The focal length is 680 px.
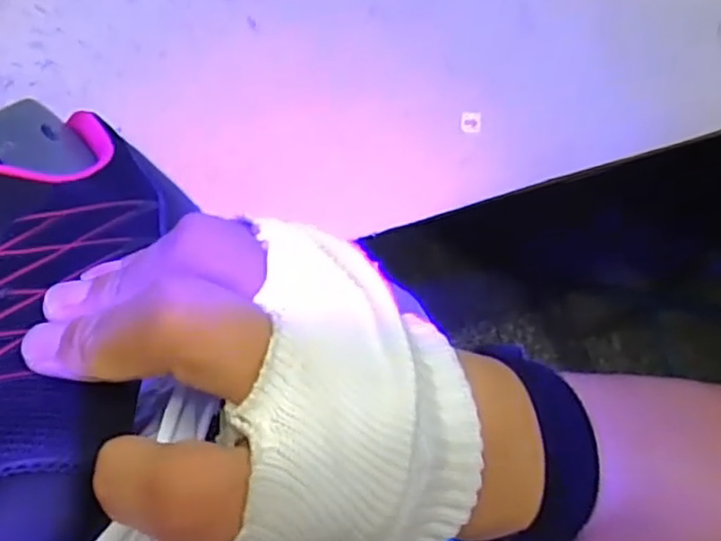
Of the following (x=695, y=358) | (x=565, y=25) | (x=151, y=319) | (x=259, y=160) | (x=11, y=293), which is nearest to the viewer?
(x=151, y=319)

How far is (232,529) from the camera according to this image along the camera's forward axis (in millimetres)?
139

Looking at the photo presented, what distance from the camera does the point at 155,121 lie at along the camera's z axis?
0.324m

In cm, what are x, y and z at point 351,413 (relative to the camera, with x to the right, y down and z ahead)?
(-0.3, 3.5, 16.8)

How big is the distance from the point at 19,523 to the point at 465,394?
5.51 inches

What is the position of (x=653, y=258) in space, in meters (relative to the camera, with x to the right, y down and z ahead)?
(0.403, -0.017, 1.106)

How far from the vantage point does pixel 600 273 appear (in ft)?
3.757

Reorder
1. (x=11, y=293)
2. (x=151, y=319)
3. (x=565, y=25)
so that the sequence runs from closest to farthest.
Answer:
(x=151, y=319) → (x=11, y=293) → (x=565, y=25)

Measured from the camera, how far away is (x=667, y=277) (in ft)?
3.642

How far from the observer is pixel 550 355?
120.3 cm

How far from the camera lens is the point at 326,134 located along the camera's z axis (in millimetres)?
347

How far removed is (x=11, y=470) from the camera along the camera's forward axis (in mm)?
148

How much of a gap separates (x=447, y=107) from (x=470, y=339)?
82.7 centimetres

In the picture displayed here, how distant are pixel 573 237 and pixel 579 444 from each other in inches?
35.86

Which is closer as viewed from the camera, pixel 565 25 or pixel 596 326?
pixel 565 25

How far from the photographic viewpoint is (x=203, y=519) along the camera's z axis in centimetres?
13.6

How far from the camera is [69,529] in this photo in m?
0.148

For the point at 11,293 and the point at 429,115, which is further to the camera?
the point at 429,115

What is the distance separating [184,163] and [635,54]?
236mm

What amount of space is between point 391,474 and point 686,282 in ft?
3.364

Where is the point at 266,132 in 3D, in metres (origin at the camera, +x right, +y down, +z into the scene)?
(-0.049, -0.070, 0.341)

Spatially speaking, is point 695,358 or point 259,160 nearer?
point 259,160

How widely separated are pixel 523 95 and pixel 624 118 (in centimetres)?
5.3
